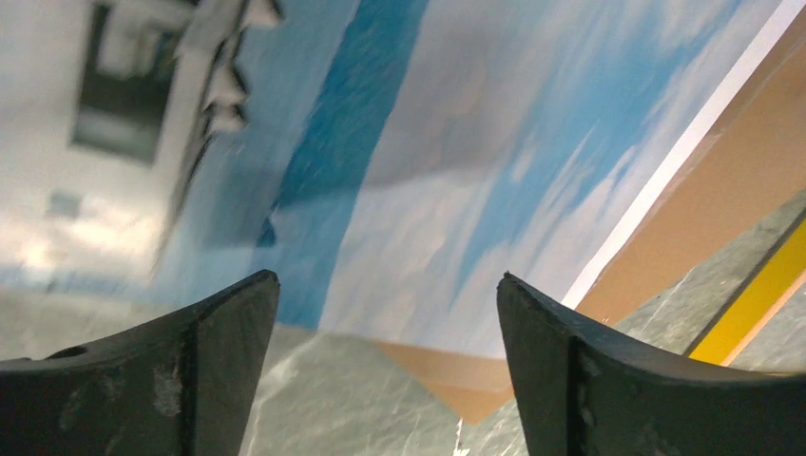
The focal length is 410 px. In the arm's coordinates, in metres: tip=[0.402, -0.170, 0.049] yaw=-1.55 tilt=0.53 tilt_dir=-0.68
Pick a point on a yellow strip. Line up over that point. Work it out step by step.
Yellow strip: at (734, 330)
Where the gripper would land: (359, 234)
Gap right in the picture ≈ 0.293 m
Gap up in the picture ≈ -0.131 m
Picture right, in the arm's axes = (cos(yaw), sin(yaw)) = (cos(-1.55), sin(-1.55)) = (0.021, -1.000)
Picture up, in the arm's axes = (-sin(yaw), cos(yaw)) = (1.000, 0.021)
Move = gap right × picture right + gap up × picture up = 0.293 × (0.021, -1.000) + (-0.131) × (1.000, 0.021) = (-0.125, -0.296) m
New position = tip + move = (0.402, -0.170) + (-0.125, -0.296) = (0.277, -0.466) m
Distance to move = √((-0.125)² + (-0.296)²) = 0.321 m
Lined up before the move (within 0.02 m)? 0.321 ≥ 0.02, so no
